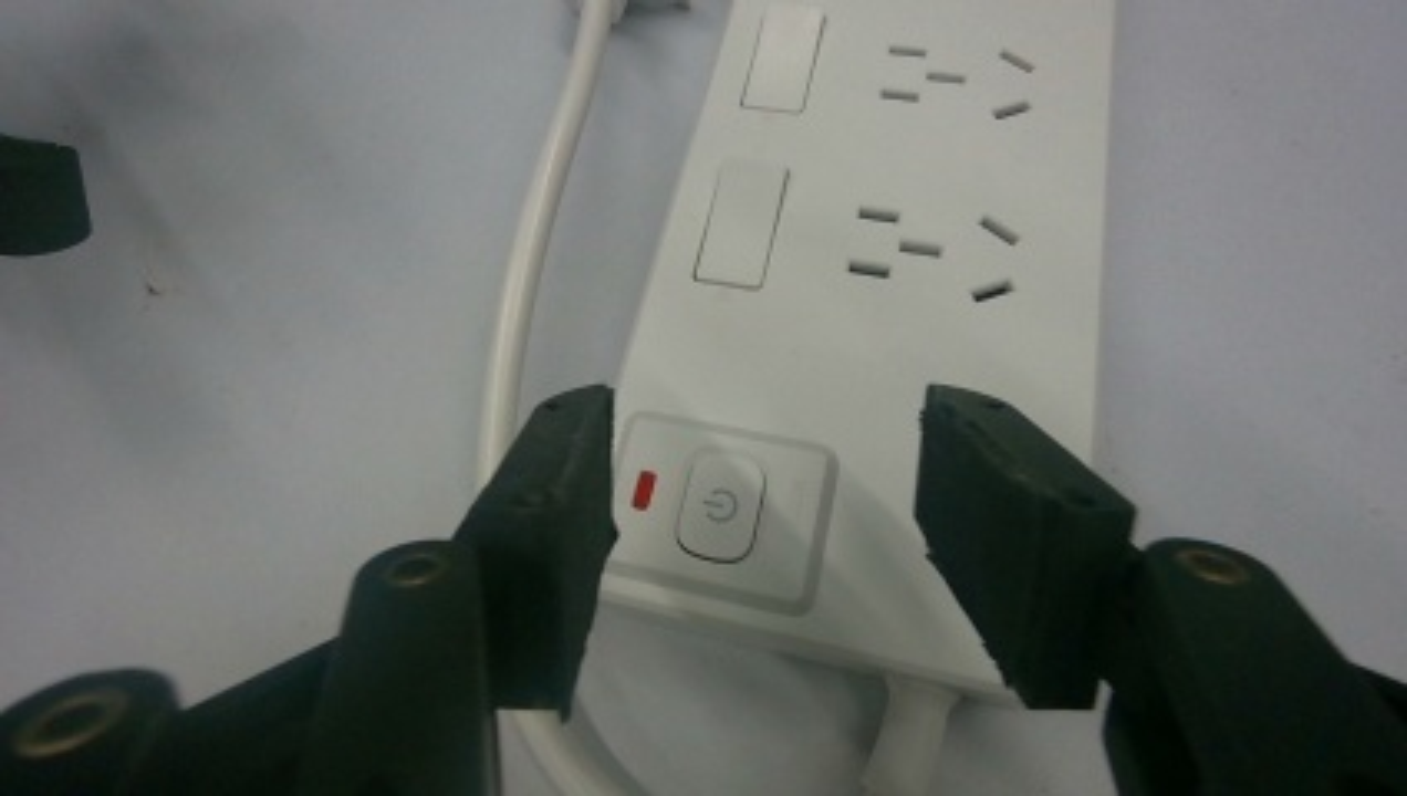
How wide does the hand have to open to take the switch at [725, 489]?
1.3 centimetres
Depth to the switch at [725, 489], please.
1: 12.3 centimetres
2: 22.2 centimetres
1: 12.3 centimetres
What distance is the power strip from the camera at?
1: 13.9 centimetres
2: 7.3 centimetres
1: 13.9 centimetres
